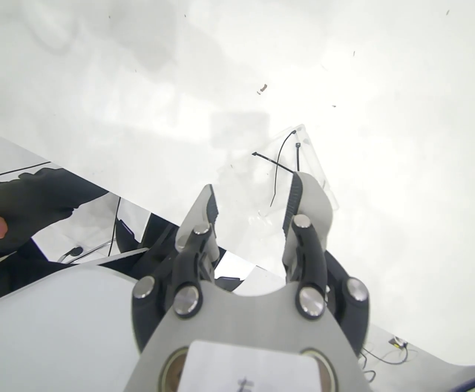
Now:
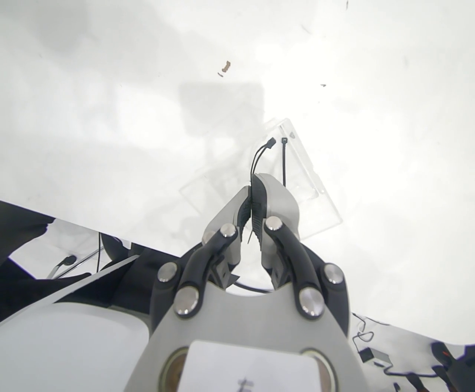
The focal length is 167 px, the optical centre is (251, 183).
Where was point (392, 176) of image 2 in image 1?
[386, 181]
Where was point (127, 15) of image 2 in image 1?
[200, 48]
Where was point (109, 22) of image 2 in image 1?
[186, 52]
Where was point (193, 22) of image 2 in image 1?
[244, 56]
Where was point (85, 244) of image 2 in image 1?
[94, 237]
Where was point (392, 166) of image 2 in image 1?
[386, 173]
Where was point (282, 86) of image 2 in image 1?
[302, 104]
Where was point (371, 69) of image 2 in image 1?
[370, 97]
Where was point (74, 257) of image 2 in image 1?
[81, 249]
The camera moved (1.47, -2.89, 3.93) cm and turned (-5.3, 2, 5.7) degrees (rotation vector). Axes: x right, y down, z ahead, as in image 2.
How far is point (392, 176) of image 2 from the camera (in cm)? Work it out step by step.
Match in image 1: (386, 181)
Lens distortion: small
Without the rotation = (386, 181) rotated by (5.3, -2, -5.7) degrees = (376, 153)
Parallax in y = 153 - 176 = -23 px
Pixels from centre = 153 - 183 = -30 px
Depth = (focal length * move down - pixels from centre * move ahead) / parallax = (167 * (-2.89) - (-30) * 3.93) / (-23) = (-482.63 - (-117.9)) / (-23) = -364.73 / (-23) = 15.9 cm
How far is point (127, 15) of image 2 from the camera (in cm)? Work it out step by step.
Match in image 1: (200, 48)
Lens distortion: small
Without the rotation = (200, 48) rotated by (5.3, -2, -5.7) degrees = (174, 25)
Parallax in x = 174 - 127 = 47 px
Pixels from centre = 174 - 251 = -77 px
Depth = (focal length * move right - pixels from centre * move ahead) / parallax = (167 * 1.47 - (-77) * 3.93) / 47 = (245.49 - (-302.61)) / 47 = 548.1 / 47 = 11.7 cm
